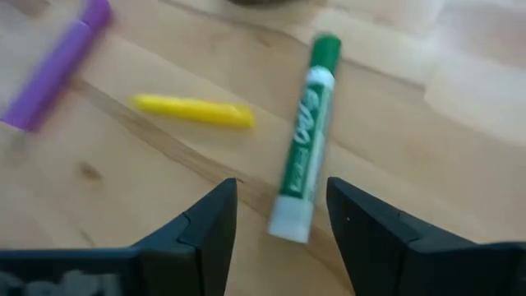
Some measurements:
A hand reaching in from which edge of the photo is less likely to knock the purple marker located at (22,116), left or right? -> right
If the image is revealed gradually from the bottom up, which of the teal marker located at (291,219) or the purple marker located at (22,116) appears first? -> the teal marker
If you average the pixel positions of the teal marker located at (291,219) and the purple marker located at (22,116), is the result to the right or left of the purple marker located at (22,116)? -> right
